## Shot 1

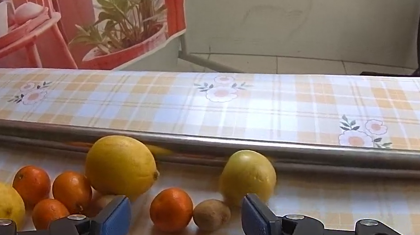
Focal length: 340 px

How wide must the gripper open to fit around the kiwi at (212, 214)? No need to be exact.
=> 3cm.
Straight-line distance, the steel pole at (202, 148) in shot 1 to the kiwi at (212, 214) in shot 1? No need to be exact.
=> 7cm.
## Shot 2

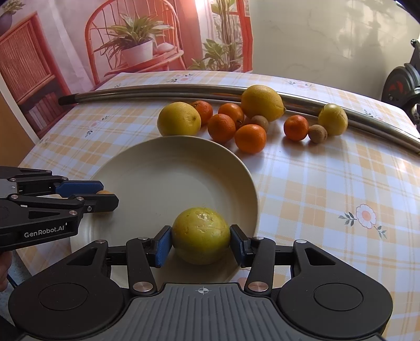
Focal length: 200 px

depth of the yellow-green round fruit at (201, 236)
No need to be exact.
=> 12cm.
